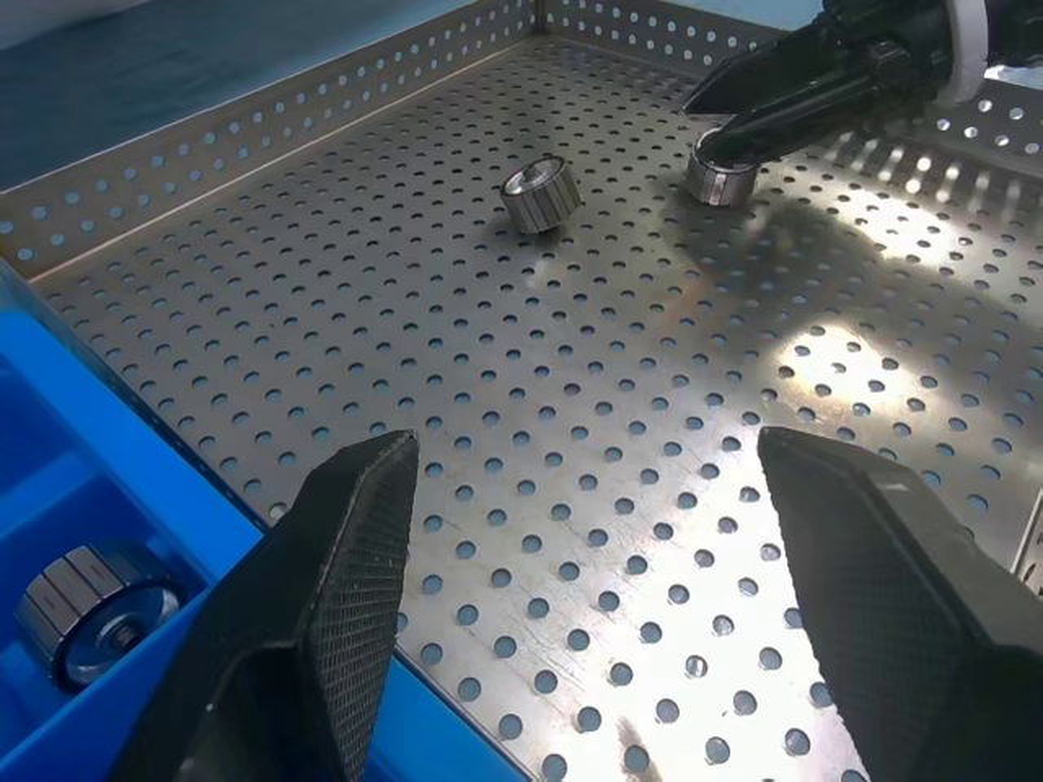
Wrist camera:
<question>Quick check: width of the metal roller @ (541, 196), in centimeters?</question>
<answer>It's about 3.3 centimeters across.</answer>
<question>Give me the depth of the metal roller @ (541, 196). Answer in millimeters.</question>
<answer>Its depth is about 297 millimeters.</answer>
